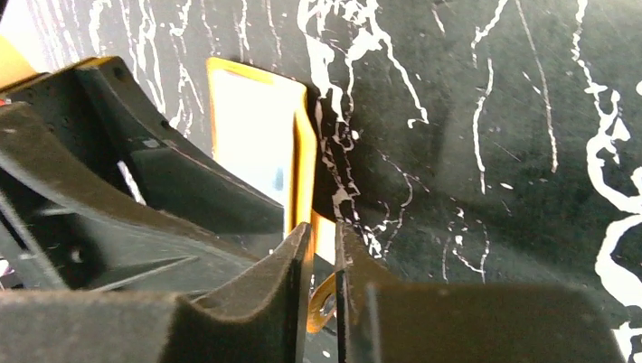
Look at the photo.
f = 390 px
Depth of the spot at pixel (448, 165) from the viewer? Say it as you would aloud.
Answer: Seven inches.
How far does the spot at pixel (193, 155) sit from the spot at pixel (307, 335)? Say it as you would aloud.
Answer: Seven inches.
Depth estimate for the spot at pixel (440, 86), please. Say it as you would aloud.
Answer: Six inches.
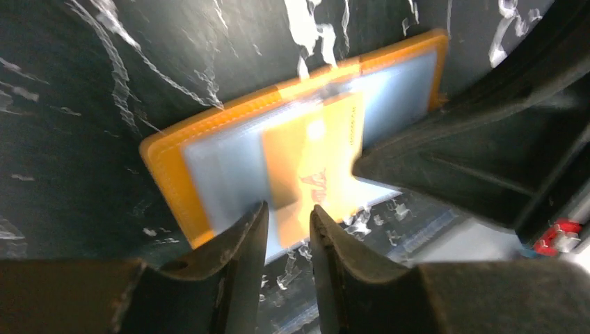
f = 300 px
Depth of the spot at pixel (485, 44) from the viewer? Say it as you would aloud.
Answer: Seven inches.
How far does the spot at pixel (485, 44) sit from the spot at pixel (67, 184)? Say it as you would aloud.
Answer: Nine inches.
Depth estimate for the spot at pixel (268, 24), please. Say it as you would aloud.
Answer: Four inches.
